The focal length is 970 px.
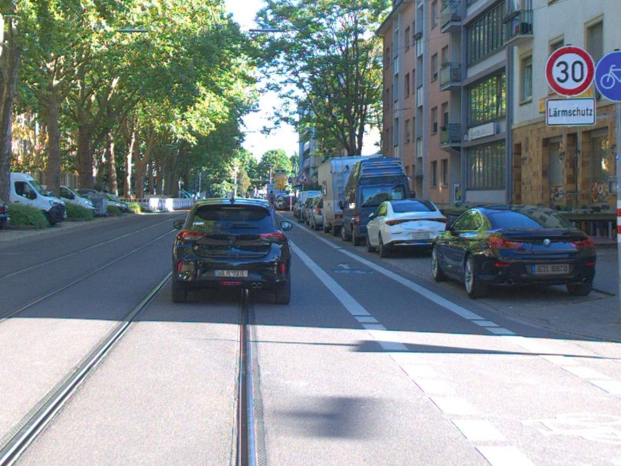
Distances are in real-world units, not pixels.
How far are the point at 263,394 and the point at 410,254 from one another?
1878cm

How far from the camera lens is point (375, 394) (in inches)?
305

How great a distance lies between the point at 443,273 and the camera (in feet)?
59.5

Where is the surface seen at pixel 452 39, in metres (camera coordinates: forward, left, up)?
(49.81, -7.27, 9.43)

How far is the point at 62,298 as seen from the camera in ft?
46.9

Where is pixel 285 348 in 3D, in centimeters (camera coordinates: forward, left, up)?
(992, 26, -111)

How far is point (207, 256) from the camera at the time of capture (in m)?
12.9

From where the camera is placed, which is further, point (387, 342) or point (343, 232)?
point (343, 232)

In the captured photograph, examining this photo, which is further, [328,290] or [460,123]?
[460,123]

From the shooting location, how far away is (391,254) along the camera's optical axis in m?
25.7

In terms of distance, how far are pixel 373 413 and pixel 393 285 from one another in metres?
10.1

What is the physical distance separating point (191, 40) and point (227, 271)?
45092 millimetres

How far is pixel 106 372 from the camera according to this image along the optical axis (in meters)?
8.35

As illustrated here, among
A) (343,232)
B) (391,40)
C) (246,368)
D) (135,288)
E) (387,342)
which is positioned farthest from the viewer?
(391,40)

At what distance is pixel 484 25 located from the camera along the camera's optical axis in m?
44.0

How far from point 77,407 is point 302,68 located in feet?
213

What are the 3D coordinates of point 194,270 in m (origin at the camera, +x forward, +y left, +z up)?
(12.95, 1.55, -0.48)

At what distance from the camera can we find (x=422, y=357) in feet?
31.0

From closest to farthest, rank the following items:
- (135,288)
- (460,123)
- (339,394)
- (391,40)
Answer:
(339,394), (135,288), (460,123), (391,40)

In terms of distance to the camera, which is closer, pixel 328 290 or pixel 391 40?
pixel 328 290

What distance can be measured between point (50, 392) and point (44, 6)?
29319mm

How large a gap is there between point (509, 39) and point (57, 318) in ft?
96.2

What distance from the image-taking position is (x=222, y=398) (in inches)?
290
